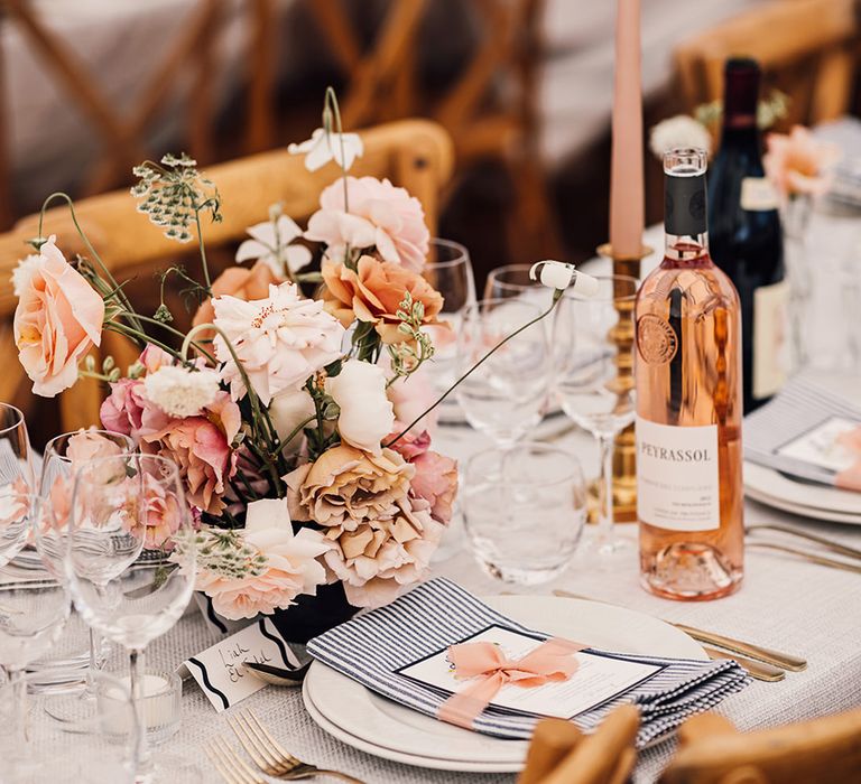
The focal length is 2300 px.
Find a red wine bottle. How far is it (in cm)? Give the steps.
Position in the image: (749, 236)
Opposite edges: (732, 62), (766, 398)
Size in pixels = √((766 − 732)² + (398 − 62)²) = 338 px
Physical size ≈ 28.9 cm
Depth = focal length × physical size / size in pixels = 2300 × 28.9 / 338 = 196.7 cm
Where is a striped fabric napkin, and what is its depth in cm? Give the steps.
Position in the image: (466, 618)
Opposite edges: (315, 638), (739, 689)
Size in pixels = √((739 − 315)² + (689 − 638)²) = 427 px
Physical size ≈ 27.8 cm
Depth = focal length × physical size / size in pixels = 2300 × 27.8 / 427 = 149.7 cm
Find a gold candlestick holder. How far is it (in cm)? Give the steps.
Position in the image: (622, 383)
Opposite edges: (620, 522), (625, 258)
Size in pixels = √((625 − 620)² + (522 − 258)²) = 264 px
Physical size ≈ 20.5 cm
Depth = focal length × physical size / size in pixels = 2300 × 20.5 / 264 = 178.6 cm
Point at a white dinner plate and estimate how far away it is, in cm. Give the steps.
Position in the image: (461, 744)
Opposite edges: (336, 737), (673, 626)
Size in pixels = √((673 − 336)² + (737 − 626)²) = 355 px
Physical size ≈ 22.5 cm
Depth = focal length × physical size / size in pixels = 2300 × 22.5 / 355 = 145.8 cm
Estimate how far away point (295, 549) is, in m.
1.489
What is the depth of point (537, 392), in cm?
174.6
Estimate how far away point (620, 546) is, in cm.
171.3
